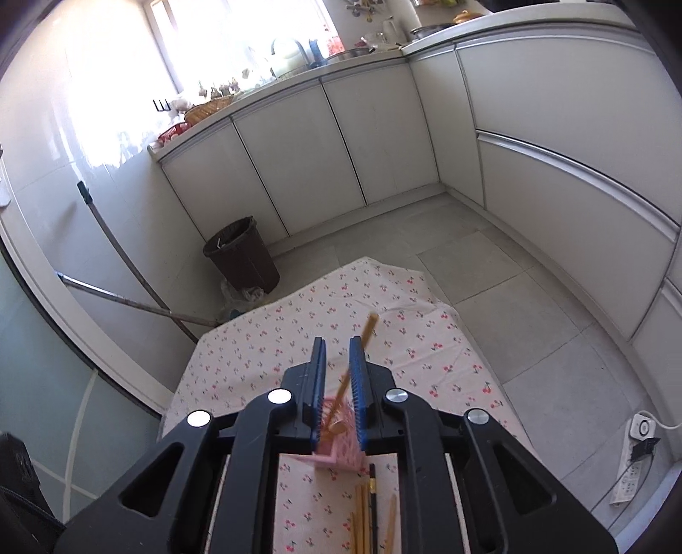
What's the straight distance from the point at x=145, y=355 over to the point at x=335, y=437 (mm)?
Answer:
That's roughly 676 mm.
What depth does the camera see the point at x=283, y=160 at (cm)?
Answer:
It's 104.1 cm away.
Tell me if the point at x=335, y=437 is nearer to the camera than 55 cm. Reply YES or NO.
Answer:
YES
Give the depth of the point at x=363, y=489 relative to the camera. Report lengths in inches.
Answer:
Depth: 9.8 in.
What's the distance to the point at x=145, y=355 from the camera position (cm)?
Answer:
Close to 60.4 cm.
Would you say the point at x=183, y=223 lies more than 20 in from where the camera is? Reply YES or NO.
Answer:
YES
